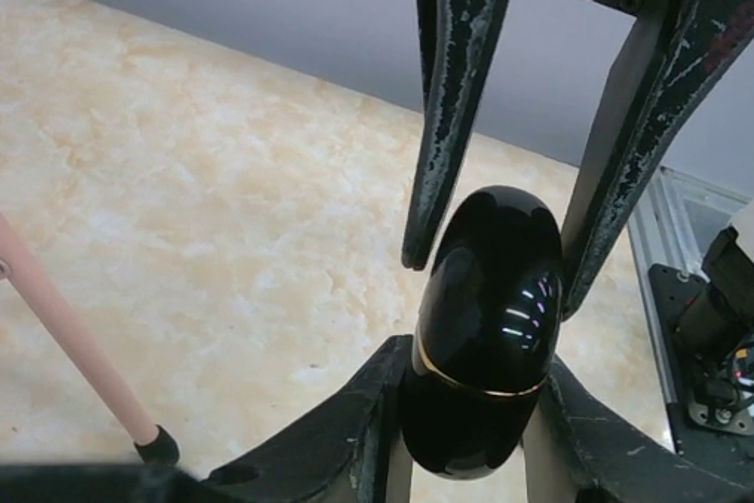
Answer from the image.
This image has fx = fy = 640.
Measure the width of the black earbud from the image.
2.3 centimetres
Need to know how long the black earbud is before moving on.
5.4 centimetres
